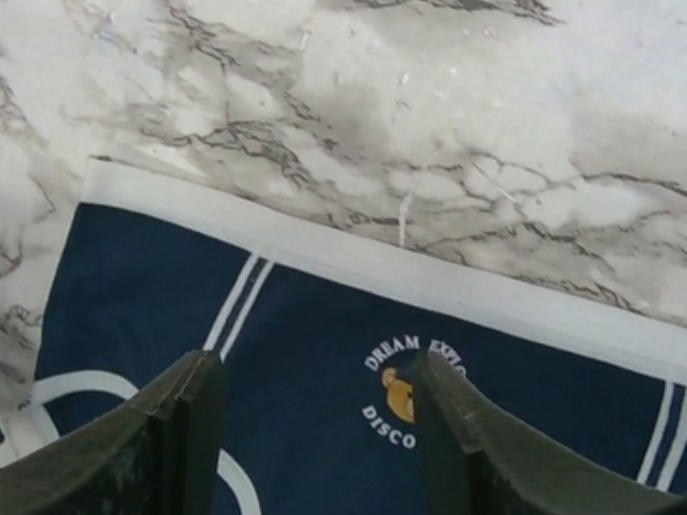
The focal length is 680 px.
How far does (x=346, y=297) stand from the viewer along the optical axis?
0.744 ft

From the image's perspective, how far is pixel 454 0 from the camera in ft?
0.679

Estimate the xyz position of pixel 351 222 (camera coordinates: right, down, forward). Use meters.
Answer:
(0.003, -0.012, 0.226)

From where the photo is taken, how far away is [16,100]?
0.860 ft

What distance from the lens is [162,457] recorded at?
98mm

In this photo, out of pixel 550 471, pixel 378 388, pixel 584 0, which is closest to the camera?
pixel 550 471

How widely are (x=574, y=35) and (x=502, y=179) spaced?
4.6 centimetres

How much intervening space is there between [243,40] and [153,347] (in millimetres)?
117

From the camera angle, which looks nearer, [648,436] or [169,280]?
[648,436]

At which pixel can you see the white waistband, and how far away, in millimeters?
(476, 292), 215 millimeters

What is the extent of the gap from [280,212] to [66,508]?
17.2 cm

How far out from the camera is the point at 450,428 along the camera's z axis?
0.095 m

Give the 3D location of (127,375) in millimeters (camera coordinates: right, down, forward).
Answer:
(-84, 46, 260)

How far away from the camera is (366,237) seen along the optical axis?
22.5 centimetres

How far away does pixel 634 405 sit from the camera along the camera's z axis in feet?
0.660

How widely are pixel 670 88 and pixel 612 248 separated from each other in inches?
1.88

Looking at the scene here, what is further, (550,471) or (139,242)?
(139,242)

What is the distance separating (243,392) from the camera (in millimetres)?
241
